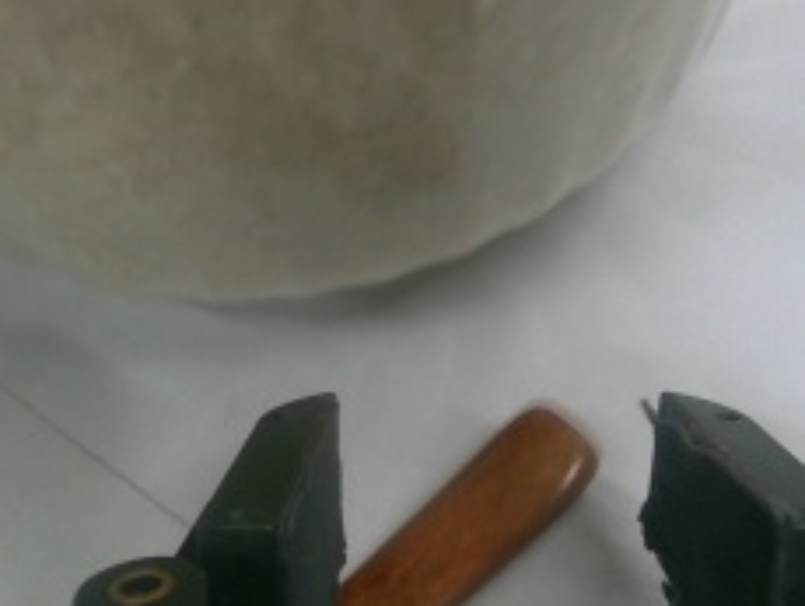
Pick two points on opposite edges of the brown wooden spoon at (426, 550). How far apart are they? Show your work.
Actual span: about 1.4 cm
Edge pixels: (402, 526), (468, 593)
Span in pixels = sqrt((468 - 402)^2 + (593 - 526)^2) = 94 px
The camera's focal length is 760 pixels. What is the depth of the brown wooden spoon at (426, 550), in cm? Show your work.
Distance = focal length * actual span / span in pixels = 760 * 1.4 / 94 = 11.3 cm
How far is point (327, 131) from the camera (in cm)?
8.4
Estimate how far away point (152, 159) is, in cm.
8.4
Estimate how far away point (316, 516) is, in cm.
8.2
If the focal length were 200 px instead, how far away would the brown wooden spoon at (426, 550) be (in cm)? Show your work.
Distance = focal length * actual span / span in pixels = 200 * 1.4 / 94 = 3.0 cm
